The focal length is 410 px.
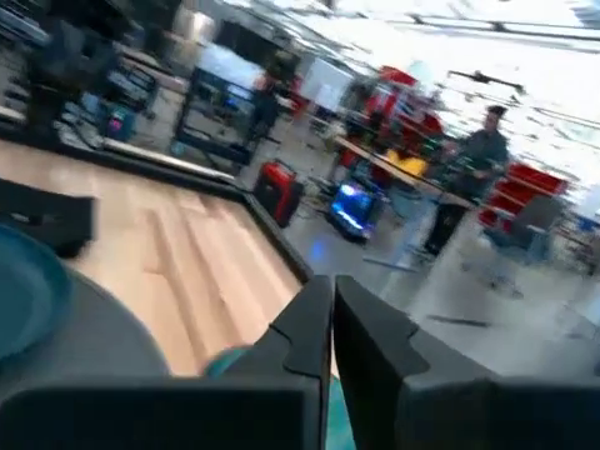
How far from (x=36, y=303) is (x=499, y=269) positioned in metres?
4.24

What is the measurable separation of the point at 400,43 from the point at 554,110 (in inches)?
66.25

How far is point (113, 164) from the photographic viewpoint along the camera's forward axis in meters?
0.69

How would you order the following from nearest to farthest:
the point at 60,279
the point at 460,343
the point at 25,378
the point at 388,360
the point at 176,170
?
the point at 388,360
the point at 25,378
the point at 60,279
the point at 176,170
the point at 460,343

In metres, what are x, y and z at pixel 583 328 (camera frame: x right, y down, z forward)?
(2.434, 0.887, 3.500)

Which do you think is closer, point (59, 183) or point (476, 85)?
point (59, 183)

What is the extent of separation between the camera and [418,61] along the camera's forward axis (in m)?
4.37

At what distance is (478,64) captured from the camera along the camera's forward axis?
4205 mm

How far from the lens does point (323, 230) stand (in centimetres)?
346.2

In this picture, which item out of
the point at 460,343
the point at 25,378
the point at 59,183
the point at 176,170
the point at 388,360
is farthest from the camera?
the point at 460,343

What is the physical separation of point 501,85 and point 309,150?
2046 mm

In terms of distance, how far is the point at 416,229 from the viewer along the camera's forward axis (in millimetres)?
3485

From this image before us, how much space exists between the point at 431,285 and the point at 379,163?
1096 millimetres

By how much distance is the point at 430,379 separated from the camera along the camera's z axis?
0.06 meters

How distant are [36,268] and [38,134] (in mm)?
393

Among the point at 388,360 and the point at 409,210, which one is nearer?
the point at 388,360

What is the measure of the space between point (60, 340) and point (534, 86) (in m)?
4.73

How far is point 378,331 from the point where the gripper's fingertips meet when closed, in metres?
0.04

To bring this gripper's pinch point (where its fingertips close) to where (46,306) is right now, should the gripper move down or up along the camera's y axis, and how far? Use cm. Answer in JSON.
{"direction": "down", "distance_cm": 4.4}

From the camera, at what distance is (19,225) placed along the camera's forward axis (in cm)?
39.7

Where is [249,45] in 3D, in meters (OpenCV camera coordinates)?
(-0.464, -1.640, 3.688)

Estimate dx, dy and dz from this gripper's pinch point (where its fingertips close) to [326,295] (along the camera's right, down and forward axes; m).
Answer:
(-0.002, -0.004, -0.021)

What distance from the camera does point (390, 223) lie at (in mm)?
3629

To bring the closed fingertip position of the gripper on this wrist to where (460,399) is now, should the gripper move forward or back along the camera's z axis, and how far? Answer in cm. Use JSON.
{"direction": "back", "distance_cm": 6.8}

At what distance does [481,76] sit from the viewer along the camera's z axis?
4.17 meters

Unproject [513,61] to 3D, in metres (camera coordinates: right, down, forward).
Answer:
(2.140, -1.639, 4.088)

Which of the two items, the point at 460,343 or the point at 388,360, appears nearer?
the point at 388,360
